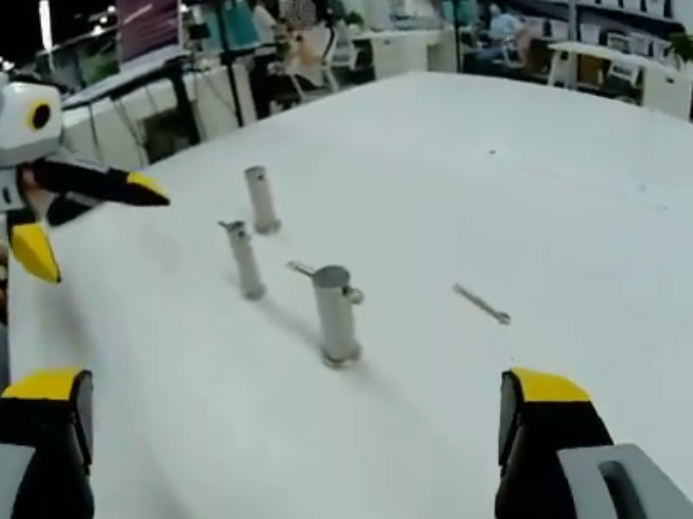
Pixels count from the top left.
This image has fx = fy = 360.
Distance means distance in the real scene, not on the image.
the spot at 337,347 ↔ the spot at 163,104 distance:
2094mm
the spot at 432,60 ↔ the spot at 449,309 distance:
3931mm
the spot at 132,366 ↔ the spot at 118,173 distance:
179mm
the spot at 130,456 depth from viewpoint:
159mm
